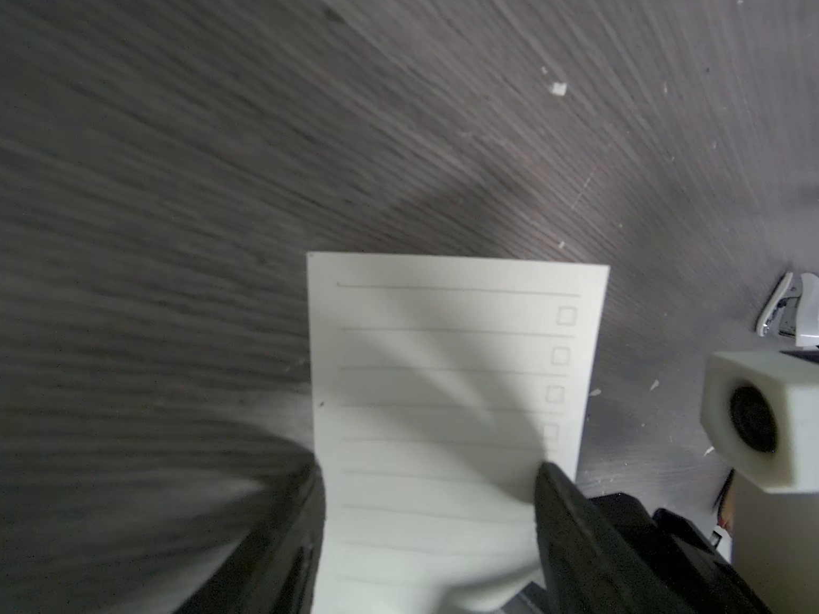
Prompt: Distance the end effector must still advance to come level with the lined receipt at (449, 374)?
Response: 0.9 centimetres

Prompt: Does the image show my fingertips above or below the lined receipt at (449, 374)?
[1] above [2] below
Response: 2

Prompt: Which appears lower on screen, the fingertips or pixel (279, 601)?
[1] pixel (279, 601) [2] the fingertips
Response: 1

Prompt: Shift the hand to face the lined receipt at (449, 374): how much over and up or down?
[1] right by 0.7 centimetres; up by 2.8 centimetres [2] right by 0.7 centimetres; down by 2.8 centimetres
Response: 1

